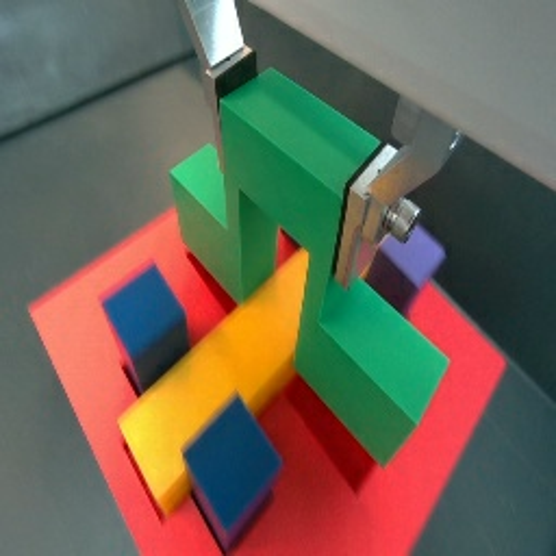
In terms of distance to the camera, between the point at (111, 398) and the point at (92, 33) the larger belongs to the point at (92, 33).
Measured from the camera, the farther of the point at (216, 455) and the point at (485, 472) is the point at (485, 472).
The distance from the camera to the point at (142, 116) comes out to 0.39 m.
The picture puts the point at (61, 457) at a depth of 0.23 m.
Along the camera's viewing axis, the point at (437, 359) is 0.14 m out.
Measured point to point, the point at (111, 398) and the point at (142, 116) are 0.28 m apart.
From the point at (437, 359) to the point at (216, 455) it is 0.10 m.
